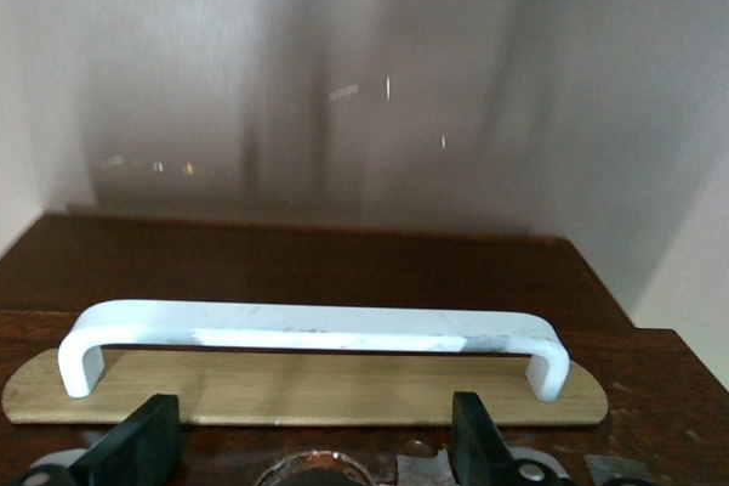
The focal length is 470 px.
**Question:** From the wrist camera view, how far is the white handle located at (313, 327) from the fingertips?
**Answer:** roughly 3.2 centimeters

